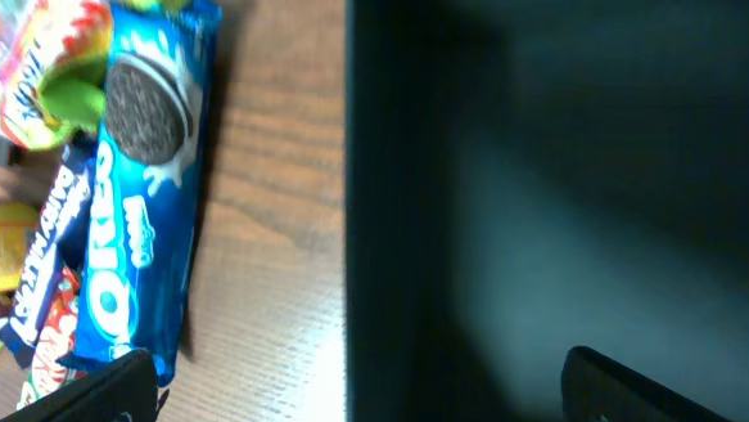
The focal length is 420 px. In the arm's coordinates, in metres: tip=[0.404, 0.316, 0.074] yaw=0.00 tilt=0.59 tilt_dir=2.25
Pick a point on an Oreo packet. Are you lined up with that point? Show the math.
Oreo packet: at (161, 55)
Going straight down, the gripper lands at: (431, 319)
Offset right in the picture ≈ -0.109 m
Offset up in the picture ≈ 0.111 m
Picture right, in the arm's axes = (cos(yaw), sin(yaw)) = (cos(0.00), sin(0.00)) = (1.000, 0.000)
Picture up, in the arm's axes = (-sin(yaw), cos(yaw)) = (0.000, 1.000)
Move = offset right · picture right + offset up · picture up = -0.109 · (1.000, 0.000) + 0.111 · (0.000, 1.000) = (-0.109, 0.111) m
New position = tip + move = (0.404, 0.316) + (-0.109, 0.111) = (0.295, 0.427) m
Length of the move = √((-0.109)² + 0.111²) = 0.156 m
Lined up (within 0.02 m)? 0.156 ≥ 0.02, so no
